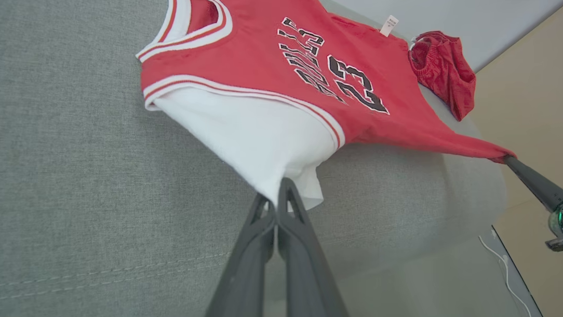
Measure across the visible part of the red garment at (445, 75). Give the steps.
Real span ≈ 17.6 cm
Opposite edges: (427, 33), (463, 117)
Span in pixels = √((463 − 427)² + (117 − 33)²) = 91 px
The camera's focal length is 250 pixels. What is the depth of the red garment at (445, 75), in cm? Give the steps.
Distance from the camera = focal length × real span ÷ span in pixels = 250 × 17.6 ÷ 91 = 48.4 cm
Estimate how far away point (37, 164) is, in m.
0.14
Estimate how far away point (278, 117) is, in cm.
15.5
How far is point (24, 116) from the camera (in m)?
0.14
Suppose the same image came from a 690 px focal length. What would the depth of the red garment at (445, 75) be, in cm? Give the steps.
Distance from the camera = focal length × real span ÷ span in pixels = 690 × 17.6 ÷ 91 = 133.5 cm
